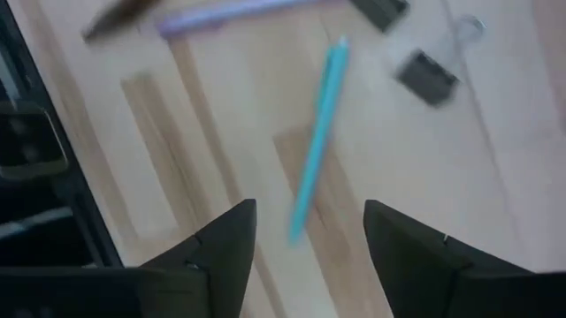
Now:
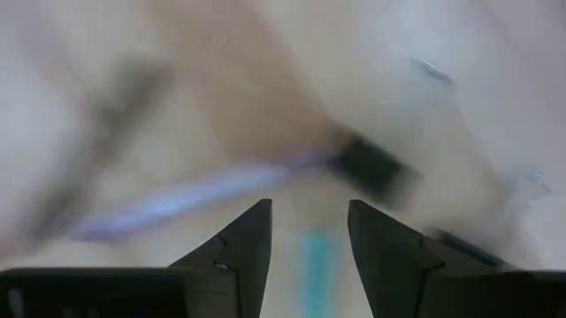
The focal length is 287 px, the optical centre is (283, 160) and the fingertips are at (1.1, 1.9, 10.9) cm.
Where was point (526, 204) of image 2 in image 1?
[465, 43]
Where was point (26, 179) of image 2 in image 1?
out of view
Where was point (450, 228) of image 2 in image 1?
[425, 49]
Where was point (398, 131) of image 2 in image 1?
out of view
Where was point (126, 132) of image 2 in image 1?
out of view
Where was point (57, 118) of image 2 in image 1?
out of view
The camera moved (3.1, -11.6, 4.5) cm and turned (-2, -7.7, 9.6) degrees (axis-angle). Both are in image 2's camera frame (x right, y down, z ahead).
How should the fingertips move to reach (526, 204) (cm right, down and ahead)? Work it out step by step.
In image 1: (465, 43)
Lens distortion: small
Without the rotation = (465, 43) rotated by (2, 7.7, -9.6) degrees = (502, -17)
Parallax in y = -17 − 204 = -221 px
Pixels from centre = -17 − 160 = -177 px
Depth = (focal length × move down − pixels from centre × move ahead) ÷ parallax = (287 × (-11.6) − (-177) × 4.5) ÷ (-221) = (-3329.2 − (-796.5)) ÷ (-221) = -2532.7 ÷ (-221) = 11.5 cm
Right of the camera ≈ 9.9 cm
Down from the camera ≈ 1.8 cm
From the fingertips = (right, down, depth) − fingertips = (9.9, 1.8, 11.5) − (1.1, 1.9, 10.9) = (8.8, -0.1, 0.6) cm
Would closing now pinch that exact spot? no
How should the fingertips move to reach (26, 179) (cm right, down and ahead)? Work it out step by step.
In image 1: out of view, so can't triangulate
Estimated depth ≈ 15.5 cm
Right of the camera ≈ -14.1 cm
Down from the camera ≈ 1.0 cm
From the fingertips = (right, down, depth) − fingertips = (-14.1, 1.0, 15.5) − (1.1, 1.9, 10.9) = (-15.2, -0.9, 4.6) cm
Would closing now pinch that exact spot? no
